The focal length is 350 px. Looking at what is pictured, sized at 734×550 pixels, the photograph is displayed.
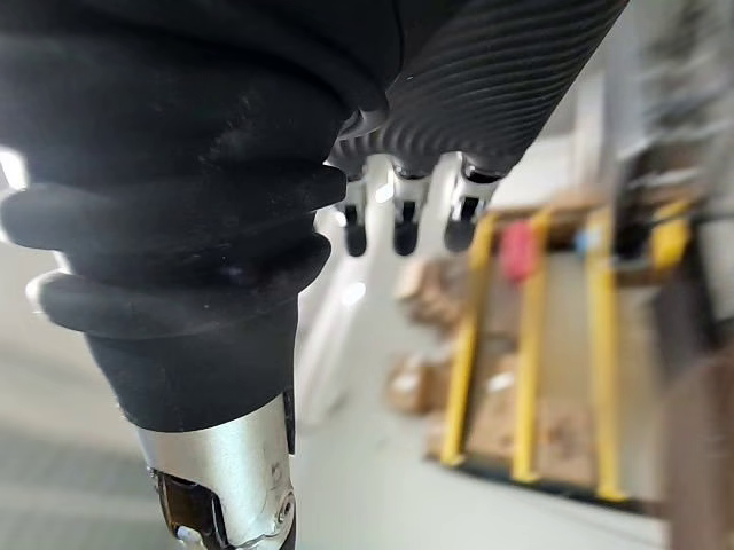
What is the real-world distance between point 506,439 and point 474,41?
1.748m

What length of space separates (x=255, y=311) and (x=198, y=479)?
44 millimetres

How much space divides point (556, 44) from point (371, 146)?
0.047m

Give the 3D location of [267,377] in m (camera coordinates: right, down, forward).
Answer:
(-0.020, 0.019, 0.074)

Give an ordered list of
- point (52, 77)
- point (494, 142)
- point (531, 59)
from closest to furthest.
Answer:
point (52, 77) → point (531, 59) → point (494, 142)

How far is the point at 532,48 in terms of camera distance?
0.198ft

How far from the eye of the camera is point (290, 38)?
0.045m

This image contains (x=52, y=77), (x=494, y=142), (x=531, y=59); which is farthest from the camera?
(x=494, y=142)

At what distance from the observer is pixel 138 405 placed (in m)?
0.068

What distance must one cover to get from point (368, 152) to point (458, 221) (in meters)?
0.107

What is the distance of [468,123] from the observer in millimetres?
80

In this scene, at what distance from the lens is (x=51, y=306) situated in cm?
5.5

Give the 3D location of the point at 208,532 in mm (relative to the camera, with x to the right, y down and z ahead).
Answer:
(-35, 56, 79)

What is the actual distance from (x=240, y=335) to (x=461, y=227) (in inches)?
6.22

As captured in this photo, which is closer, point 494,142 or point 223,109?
point 223,109

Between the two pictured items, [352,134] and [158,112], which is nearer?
[158,112]

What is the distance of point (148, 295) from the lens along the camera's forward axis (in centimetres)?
5.7

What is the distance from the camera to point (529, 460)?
4.887ft

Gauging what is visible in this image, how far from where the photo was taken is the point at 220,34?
0.137ft

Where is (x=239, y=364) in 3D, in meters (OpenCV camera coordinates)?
(-0.024, 0.015, 0.069)

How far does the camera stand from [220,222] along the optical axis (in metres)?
0.053

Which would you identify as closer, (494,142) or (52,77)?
(52,77)

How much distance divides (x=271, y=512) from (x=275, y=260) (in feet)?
0.209
